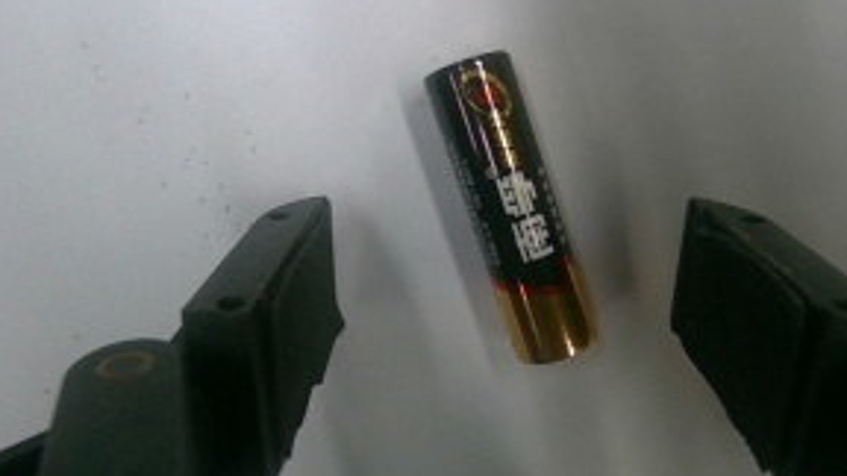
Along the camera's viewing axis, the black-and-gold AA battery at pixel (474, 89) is 9.4 centimetres out.
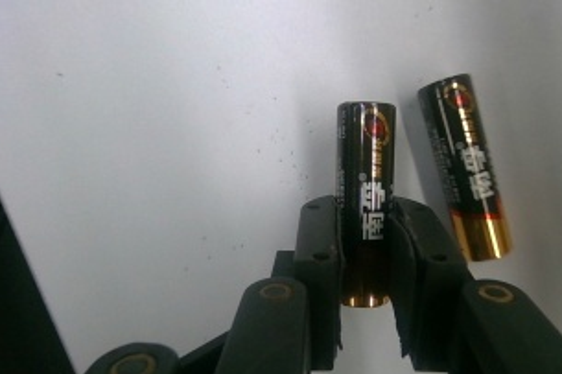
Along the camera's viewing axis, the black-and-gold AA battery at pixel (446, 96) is 10.0 centimetres out.
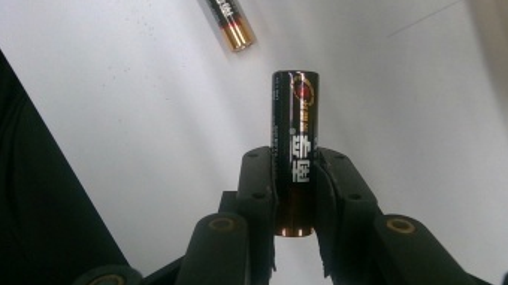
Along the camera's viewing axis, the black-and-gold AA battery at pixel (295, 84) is 9.7 centimetres out.
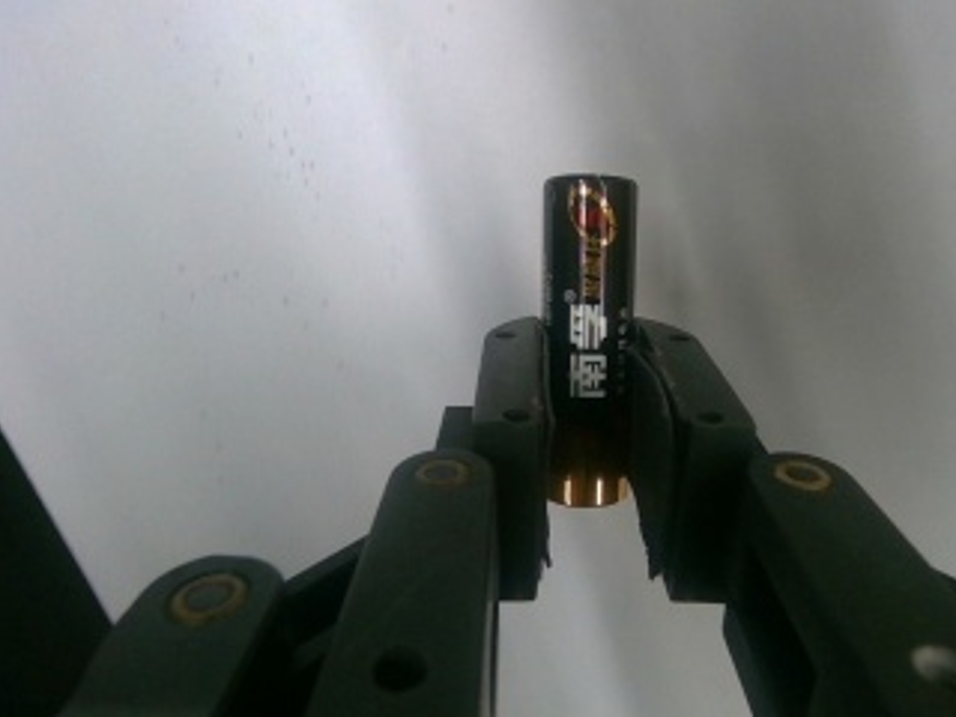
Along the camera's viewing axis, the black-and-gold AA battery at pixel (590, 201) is 9.6 centimetres out.
